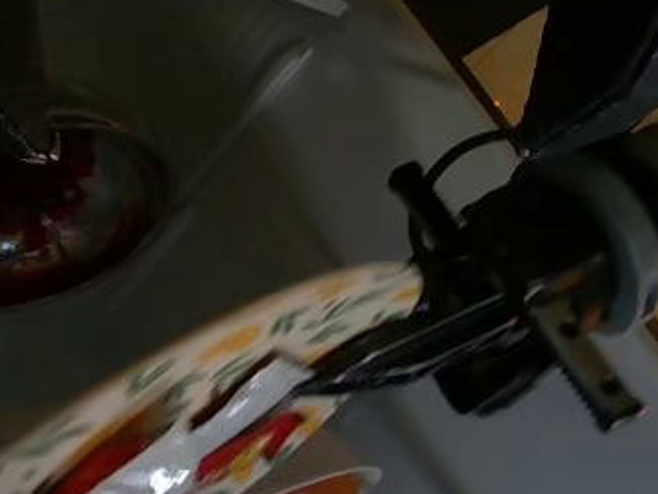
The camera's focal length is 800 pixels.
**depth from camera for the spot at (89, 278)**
0.495 m or so.

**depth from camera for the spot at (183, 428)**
0.201 m or so.

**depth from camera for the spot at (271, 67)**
0.552 m or so.

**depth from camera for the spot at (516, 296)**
0.263 m or so.

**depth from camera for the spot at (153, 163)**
0.470 m or so.

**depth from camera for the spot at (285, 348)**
0.205 m or so.

